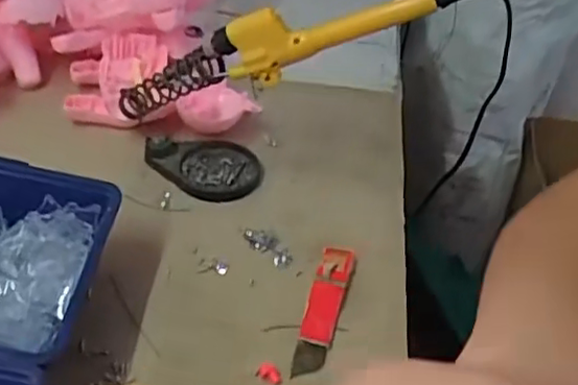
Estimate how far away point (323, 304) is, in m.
0.438
